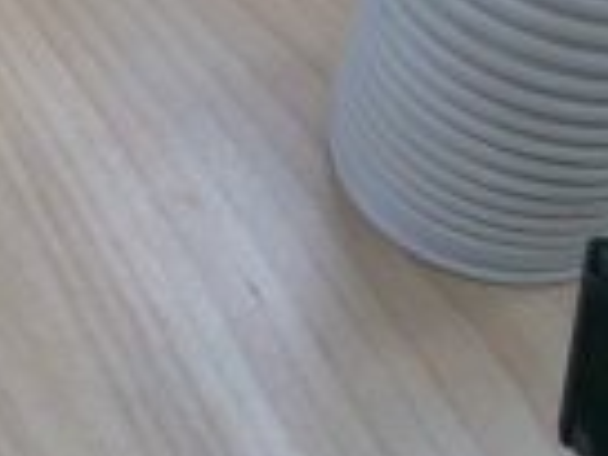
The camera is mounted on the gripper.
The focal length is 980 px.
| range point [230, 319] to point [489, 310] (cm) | 5 |
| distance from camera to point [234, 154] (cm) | 21 |
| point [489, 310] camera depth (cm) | 20 |
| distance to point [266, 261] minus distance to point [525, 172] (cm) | 3 |
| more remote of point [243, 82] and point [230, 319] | point [243, 82] |
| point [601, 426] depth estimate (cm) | 10 |
